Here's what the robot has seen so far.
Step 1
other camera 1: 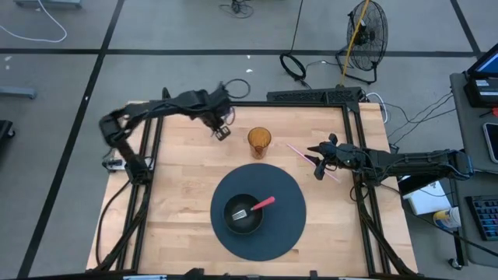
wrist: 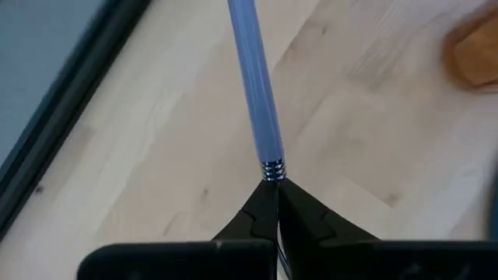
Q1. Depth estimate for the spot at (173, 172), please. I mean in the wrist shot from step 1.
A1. Approximately 20.8 cm

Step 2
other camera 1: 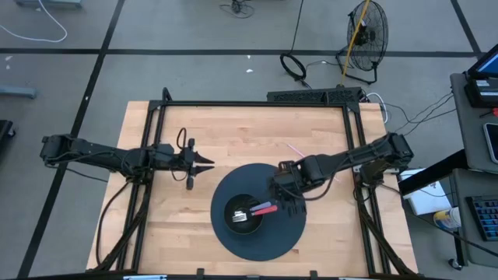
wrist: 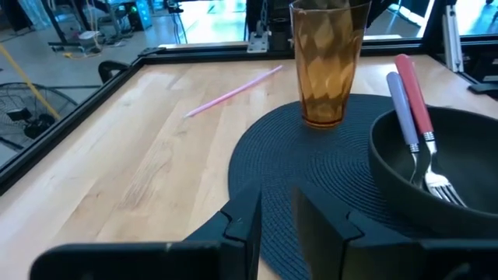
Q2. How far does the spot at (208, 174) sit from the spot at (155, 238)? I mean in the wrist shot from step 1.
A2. Approximately 7.3 cm

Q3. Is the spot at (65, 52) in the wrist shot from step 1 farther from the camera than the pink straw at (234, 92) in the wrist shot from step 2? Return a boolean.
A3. False

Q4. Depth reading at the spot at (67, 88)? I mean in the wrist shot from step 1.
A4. Approximately 19.4 cm

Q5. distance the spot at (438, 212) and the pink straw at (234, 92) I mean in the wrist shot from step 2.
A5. Approximately 39.4 cm

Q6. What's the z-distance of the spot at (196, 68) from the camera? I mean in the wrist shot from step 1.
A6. Approximately 19.9 cm

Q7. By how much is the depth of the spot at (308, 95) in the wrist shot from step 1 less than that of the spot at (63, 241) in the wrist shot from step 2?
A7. 7.0 cm

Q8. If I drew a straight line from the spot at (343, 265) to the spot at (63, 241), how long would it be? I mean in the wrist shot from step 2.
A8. Approximately 31.1 cm

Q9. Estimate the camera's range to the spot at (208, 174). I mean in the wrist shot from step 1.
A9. Approximately 20.6 cm

